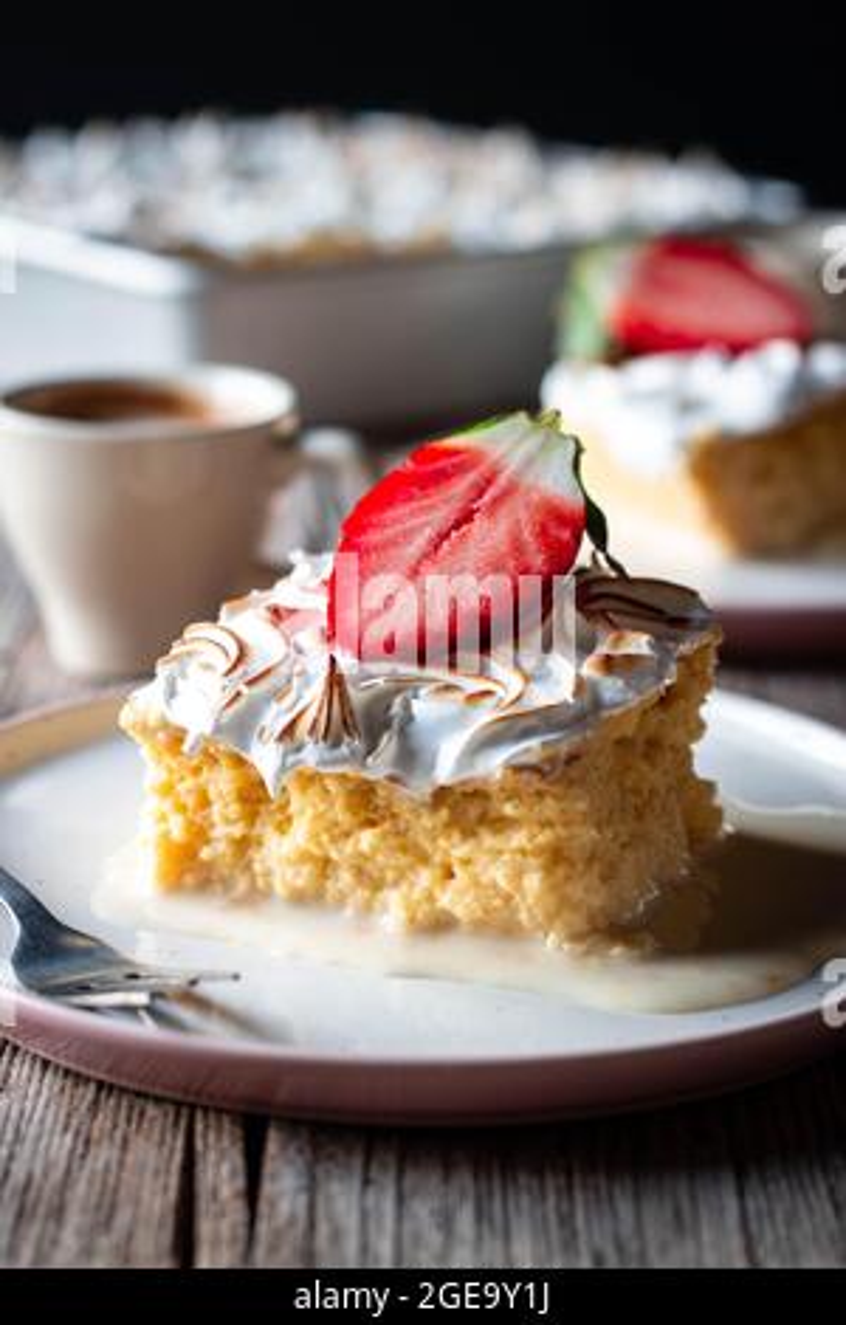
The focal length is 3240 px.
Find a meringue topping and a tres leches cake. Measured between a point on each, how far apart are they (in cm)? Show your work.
Meringue topping: pixel (407, 703), depth ≈ 44.5 cm
Tres leches cake: pixel (441, 714), depth ≈ 44.2 cm
Difference across the image ≈ 0.5 cm
Depth difference = 44.5 - 44.2 = 0.3 cm
Distance = sqrt(difference across the image^2 + depth difference^2) = sqrt(0.5^2 + 0.3^2) = 0.6 cm
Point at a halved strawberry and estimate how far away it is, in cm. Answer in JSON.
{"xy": [458, 537], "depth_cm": 45.8}
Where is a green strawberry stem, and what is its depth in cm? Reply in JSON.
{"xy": [590, 503], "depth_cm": 46.1}
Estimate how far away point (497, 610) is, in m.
0.46
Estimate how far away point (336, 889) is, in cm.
45.6
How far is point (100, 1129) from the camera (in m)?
0.41
